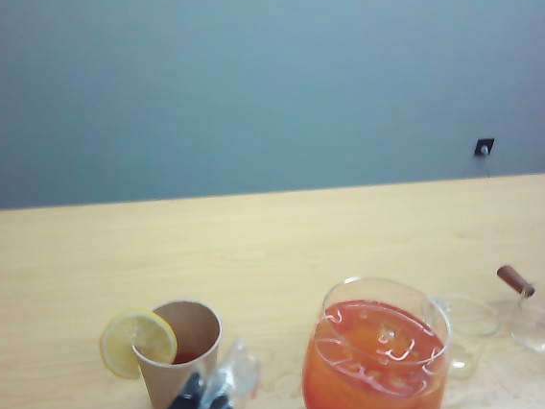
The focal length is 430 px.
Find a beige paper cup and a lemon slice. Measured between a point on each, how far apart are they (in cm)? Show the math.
Beige paper cup: pixel (196, 324), depth ≈ 39.5 cm
Lemon slice: pixel (140, 329), depth ≈ 35.2 cm
Difference across the image ≈ 4.1 cm
Depth difference = 39.5 - 35.2 = 4.3 cm
Total distance = sqrt(difference across the image^2 + depth difference^2) = sqrt(4.1^2 + 4.3^2) = 5.9 cm
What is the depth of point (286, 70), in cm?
177.7
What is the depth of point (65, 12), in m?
1.559
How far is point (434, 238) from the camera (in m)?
0.671
